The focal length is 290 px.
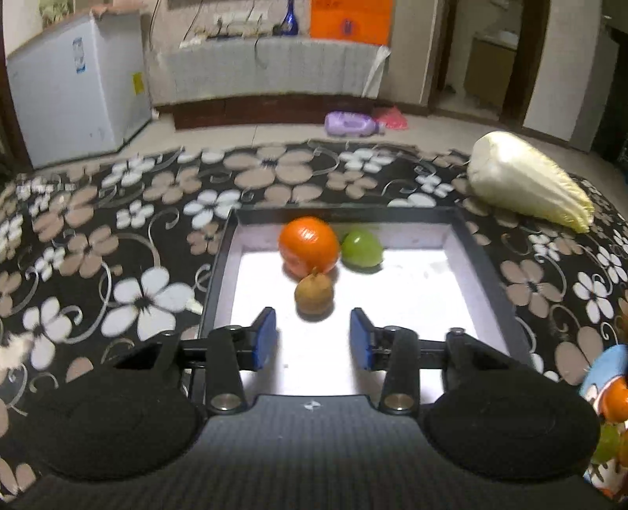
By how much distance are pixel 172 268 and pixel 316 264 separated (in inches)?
4.66

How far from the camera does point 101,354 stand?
154mm

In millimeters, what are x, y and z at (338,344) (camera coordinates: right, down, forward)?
(16, 61, 175)

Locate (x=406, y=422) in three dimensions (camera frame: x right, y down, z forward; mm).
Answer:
(19, 36, 50)

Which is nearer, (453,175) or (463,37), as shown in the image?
(453,175)

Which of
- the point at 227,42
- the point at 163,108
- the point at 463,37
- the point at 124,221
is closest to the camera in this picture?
the point at 124,221

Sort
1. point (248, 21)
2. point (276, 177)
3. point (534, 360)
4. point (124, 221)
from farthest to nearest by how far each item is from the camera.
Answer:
point (248, 21), point (276, 177), point (124, 221), point (534, 360)

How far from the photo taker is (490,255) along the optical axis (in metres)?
0.241

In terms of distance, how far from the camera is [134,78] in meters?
1.354

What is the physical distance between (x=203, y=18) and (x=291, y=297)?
2024mm

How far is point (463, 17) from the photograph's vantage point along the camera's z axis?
7.126 ft

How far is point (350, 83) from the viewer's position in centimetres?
141.1

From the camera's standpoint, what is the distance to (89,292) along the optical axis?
0.189 metres

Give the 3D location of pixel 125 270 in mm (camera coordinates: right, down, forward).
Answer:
(-159, 20, 210)

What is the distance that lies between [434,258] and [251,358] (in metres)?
0.180

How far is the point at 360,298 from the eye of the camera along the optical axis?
200 mm

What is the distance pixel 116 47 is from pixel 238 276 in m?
1.755

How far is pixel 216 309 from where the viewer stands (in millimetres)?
158

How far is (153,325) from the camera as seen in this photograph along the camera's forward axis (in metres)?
0.177

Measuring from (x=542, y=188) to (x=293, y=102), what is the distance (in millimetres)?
1470

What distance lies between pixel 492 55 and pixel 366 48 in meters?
2.029

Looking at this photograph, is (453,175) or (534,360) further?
(453,175)

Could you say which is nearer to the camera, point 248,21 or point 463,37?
point 248,21
